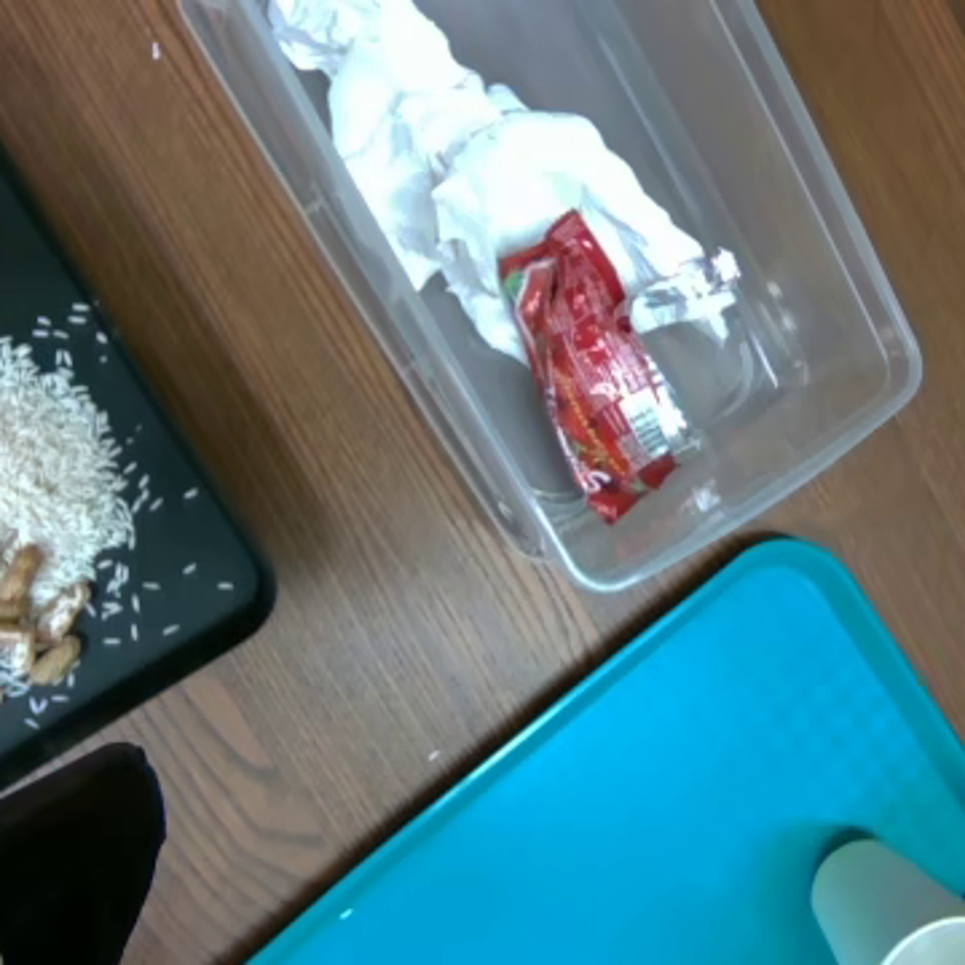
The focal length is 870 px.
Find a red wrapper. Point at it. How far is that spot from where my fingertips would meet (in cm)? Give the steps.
Where the fingertips would meet: pixel (568, 793), depth: about 9.5 cm
Red wrapper: pixel (617, 419), depth: about 39.7 cm
Forward = object depth - fingertip depth = 39.7 - 9.5 = 30.2 cm
Right of the fingertips: about 1.9 cm
Down from the fingertips: about -6.3 cm
Straight-line distance = sqrt(forward^2 + right^2 + down^2) = sqrt(30.2^2 + 1.9^2 + (-6.3)^2) = 30.9 cm
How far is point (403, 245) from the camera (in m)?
0.397
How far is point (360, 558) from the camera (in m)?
0.408
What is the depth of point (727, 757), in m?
0.458
